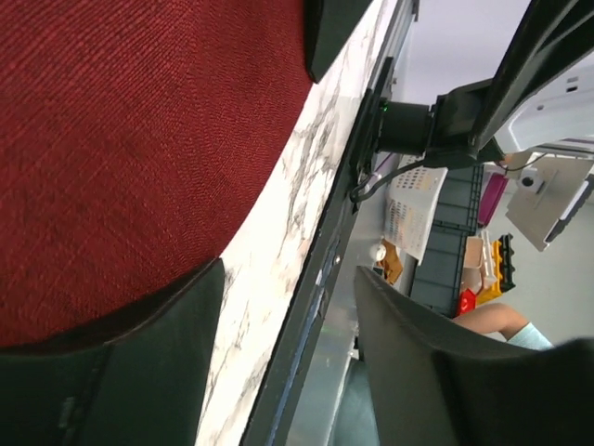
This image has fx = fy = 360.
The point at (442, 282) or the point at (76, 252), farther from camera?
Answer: the point at (442, 282)
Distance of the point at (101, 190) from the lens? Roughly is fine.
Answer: 9 cm
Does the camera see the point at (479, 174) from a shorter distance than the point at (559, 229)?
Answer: no
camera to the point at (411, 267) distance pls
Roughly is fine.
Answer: 238 cm
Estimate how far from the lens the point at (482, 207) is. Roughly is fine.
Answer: 254 cm
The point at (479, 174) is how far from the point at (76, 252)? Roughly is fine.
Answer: 294 cm
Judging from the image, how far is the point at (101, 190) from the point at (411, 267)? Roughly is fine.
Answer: 244 cm
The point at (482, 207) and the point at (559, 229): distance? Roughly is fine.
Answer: 201 cm
